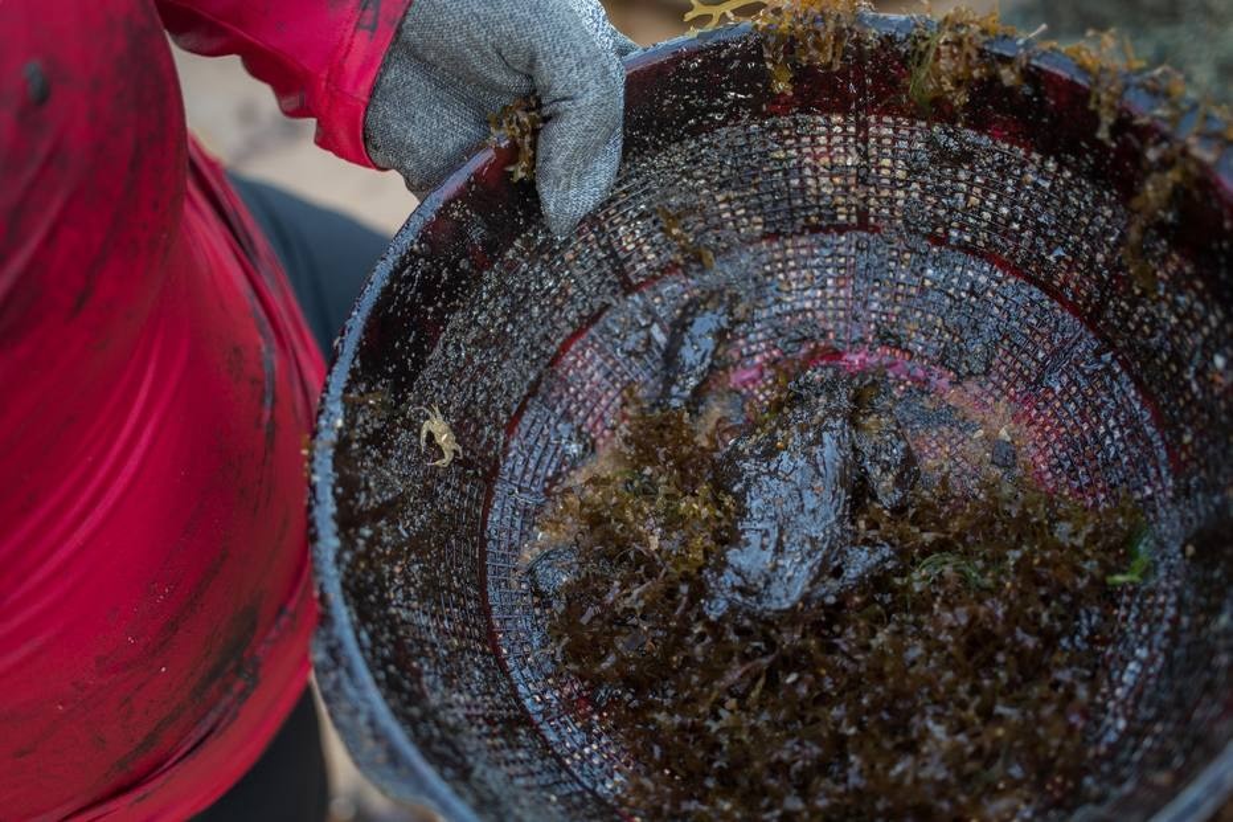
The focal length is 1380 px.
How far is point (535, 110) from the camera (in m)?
0.54
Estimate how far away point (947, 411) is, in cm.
57.6
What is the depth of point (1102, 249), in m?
0.53
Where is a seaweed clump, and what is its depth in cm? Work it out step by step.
Location: (844, 663)
Edges: (537, 589), (1098, 679)
Size in the image = √((1098 - 537)² + (679 - 589)²) = 568 px
Actual size ≈ 21.0 cm
Depth = focal length × actual size / size in the image = 1380 × 21.0 / 568 = 51.0 cm
